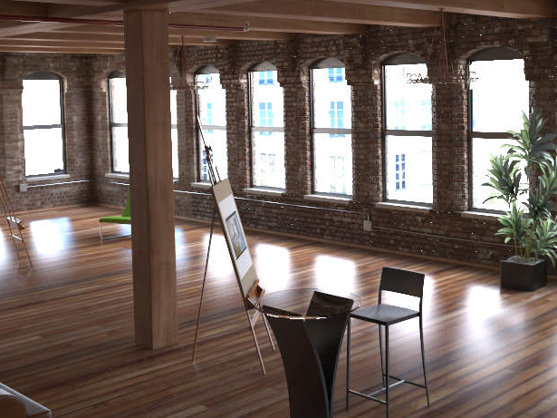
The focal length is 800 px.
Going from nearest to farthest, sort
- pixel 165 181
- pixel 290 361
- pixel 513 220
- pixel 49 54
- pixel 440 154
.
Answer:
pixel 290 361 → pixel 165 181 → pixel 513 220 → pixel 440 154 → pixel 49 54

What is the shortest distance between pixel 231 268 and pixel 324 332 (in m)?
5.29

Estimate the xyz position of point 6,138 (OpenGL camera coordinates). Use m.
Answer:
(-5.35, 1.40, -15.96)

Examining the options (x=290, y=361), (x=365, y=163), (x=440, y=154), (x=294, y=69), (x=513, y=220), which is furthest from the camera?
(x=294, y=69)

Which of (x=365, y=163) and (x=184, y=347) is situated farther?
(x=365, y=163)

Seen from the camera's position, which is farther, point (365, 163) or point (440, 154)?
point (365, 163)

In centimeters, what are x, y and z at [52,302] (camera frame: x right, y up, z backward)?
(-256, -105, -933)

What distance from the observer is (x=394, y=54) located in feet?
36.8

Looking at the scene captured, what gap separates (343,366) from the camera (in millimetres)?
6903

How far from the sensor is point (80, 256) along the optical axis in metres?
11.9

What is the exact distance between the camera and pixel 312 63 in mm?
12401

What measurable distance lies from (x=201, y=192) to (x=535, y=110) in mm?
7233

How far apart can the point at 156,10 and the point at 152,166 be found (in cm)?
141

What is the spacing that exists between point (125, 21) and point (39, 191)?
32.9 ft

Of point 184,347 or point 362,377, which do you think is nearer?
point 362,377

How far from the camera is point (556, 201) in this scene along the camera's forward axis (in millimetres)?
9528

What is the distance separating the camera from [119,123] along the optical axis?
16.7 meters

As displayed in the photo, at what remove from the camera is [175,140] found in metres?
15.3

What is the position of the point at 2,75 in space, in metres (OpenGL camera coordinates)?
(-5.39, 2.60, -15.71)

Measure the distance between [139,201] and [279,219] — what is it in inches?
233

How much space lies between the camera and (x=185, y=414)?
6.02 metres

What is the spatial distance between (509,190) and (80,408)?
5288 millimetres

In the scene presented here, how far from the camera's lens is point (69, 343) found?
25.6 ft
